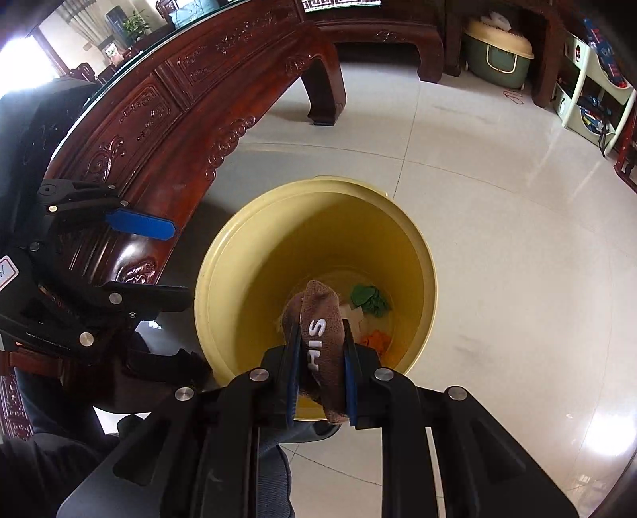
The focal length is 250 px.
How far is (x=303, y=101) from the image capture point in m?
0.829

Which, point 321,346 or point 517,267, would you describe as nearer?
point 321,346

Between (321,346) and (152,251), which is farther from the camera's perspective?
(152,251)

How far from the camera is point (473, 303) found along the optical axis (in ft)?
1.489

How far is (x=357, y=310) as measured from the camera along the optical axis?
45.6 centimetres

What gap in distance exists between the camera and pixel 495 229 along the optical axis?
1.611 ft

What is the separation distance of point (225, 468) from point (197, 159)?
39.6 centimetres

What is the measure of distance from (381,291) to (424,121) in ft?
2.013

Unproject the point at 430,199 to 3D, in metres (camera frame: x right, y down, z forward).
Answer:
(0.290, -0.174, 0.560)

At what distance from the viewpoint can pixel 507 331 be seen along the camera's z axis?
1.343 ft

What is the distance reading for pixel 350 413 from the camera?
7.2 centimetres

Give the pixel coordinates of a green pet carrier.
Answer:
[498, 52]

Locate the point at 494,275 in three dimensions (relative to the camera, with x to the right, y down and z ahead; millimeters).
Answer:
(412, 19, 458)

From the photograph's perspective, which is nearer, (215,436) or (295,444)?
(215,436)

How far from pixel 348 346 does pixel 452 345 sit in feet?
1.493

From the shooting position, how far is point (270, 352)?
95mm

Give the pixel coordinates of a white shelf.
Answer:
(589, 88)

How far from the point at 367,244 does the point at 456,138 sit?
564 millimetres

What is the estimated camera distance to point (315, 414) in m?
0.211
